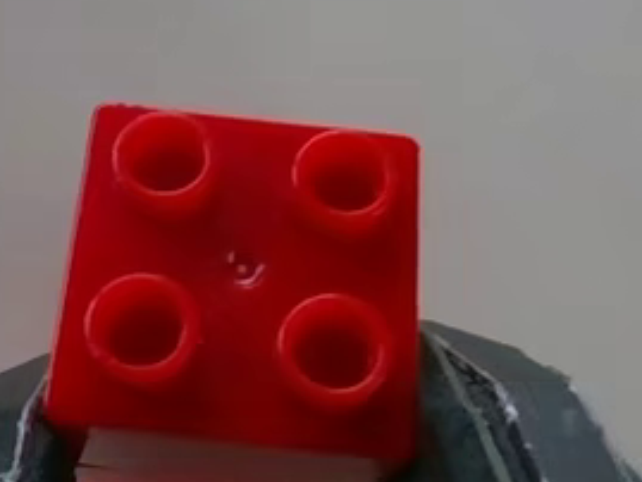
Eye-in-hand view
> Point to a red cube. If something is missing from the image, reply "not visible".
column 242, row 304
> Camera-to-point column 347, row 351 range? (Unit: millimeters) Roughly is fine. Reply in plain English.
The distance from the camera to point column 347, row 351 is 82 mm.
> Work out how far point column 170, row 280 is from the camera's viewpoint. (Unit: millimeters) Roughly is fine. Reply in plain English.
Point column 170, row 280 sits 81 mm from the camera.
